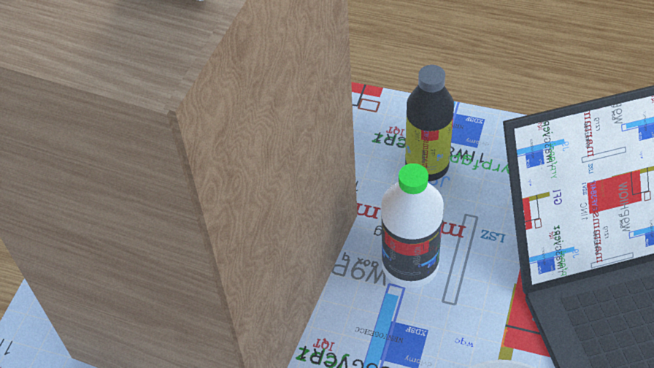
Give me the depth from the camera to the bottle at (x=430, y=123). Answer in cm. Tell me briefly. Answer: About 109.3 centimetres.
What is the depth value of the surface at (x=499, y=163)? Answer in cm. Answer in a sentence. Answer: The surface at (x=499, y=163) sits about 119.4 centimetres away.
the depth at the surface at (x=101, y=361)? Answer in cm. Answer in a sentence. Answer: The camera is 103.4 centimetres from the surface at (x=101, y=361).
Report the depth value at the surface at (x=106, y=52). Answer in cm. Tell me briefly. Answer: Close to 63.7 centimetres.
